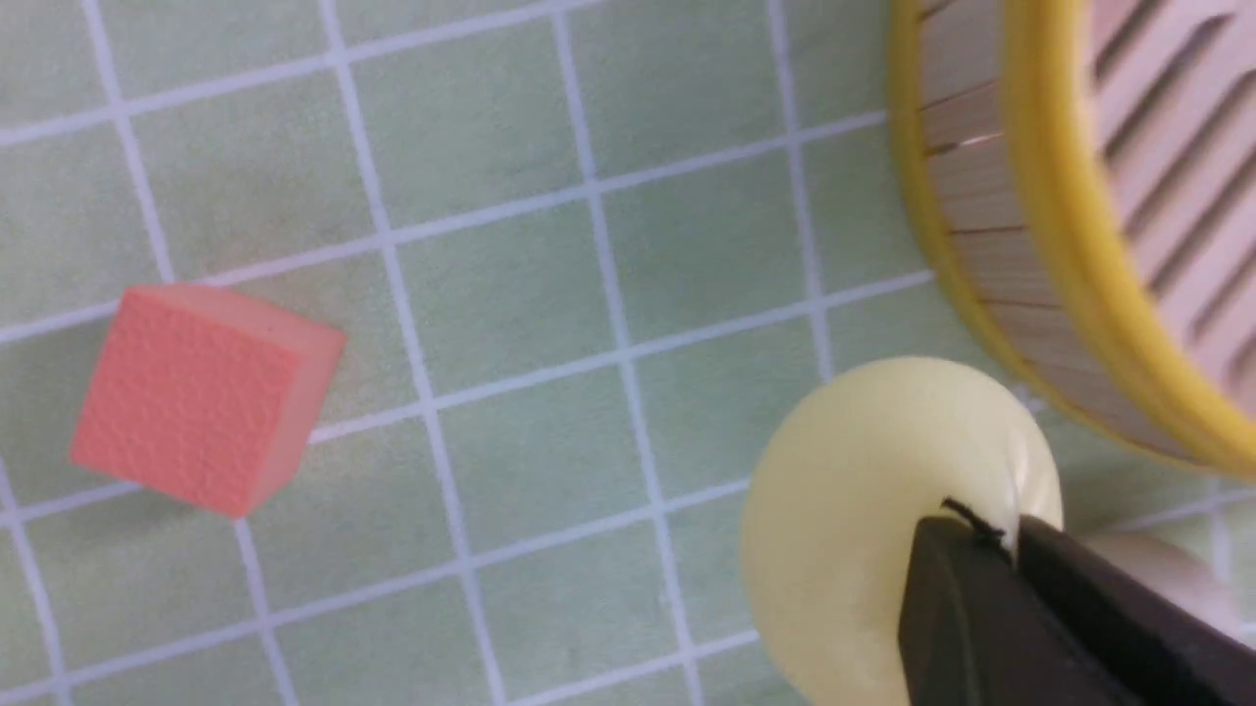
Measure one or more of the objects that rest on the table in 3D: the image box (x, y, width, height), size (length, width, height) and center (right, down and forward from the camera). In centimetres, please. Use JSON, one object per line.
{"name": "red cube block", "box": [71, 284, 274, 234], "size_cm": [3.7, 3.6, 3.7], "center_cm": [-8.3, 0.7, 18.5]}

